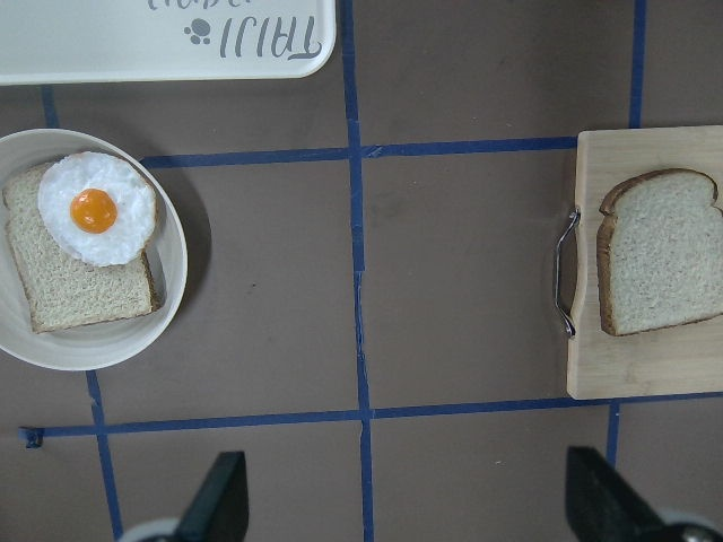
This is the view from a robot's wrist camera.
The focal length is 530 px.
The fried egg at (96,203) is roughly 93 millimeters across.
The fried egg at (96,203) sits 409 millimeters from the camera.
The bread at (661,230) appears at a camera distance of 440 millimeters.
